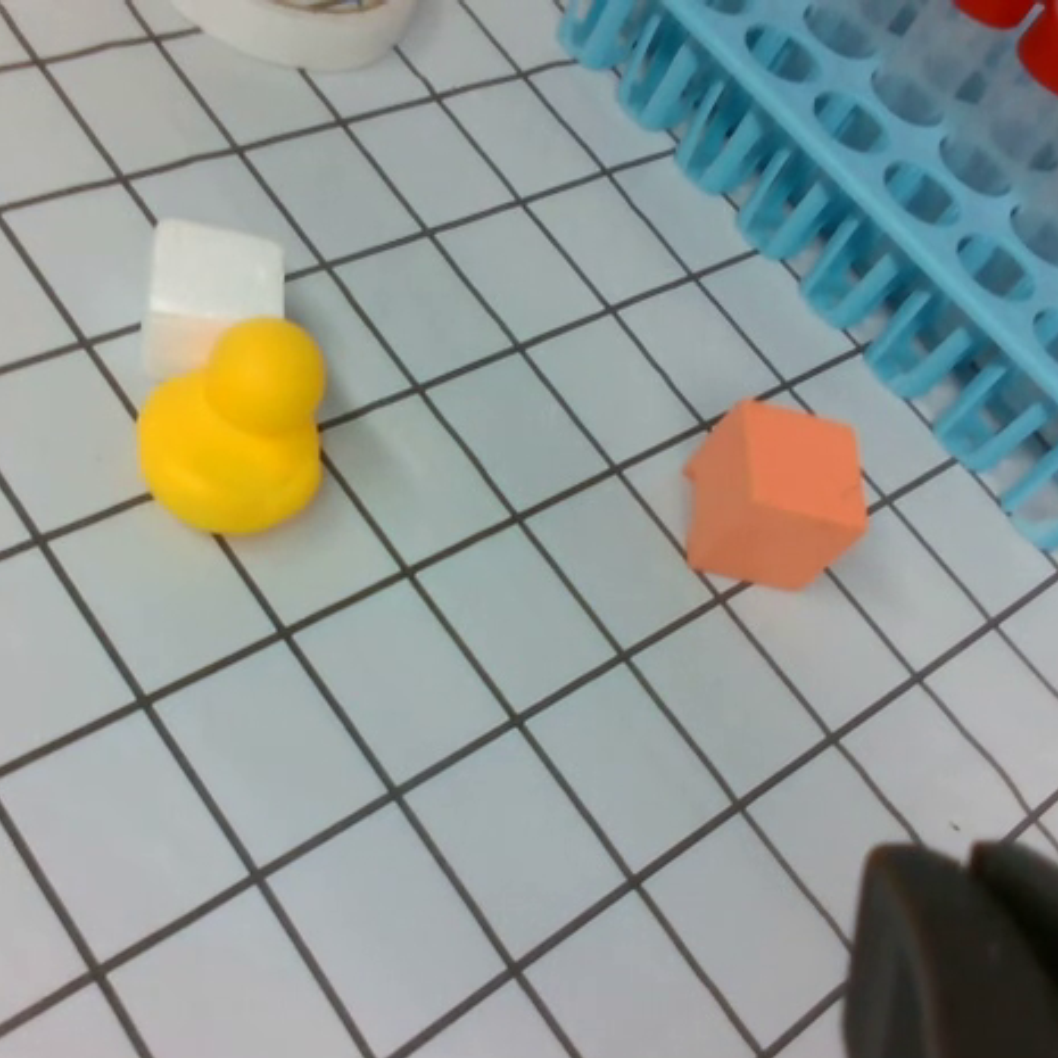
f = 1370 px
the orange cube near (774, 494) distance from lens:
36.1cm.
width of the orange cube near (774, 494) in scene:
5.2cm.
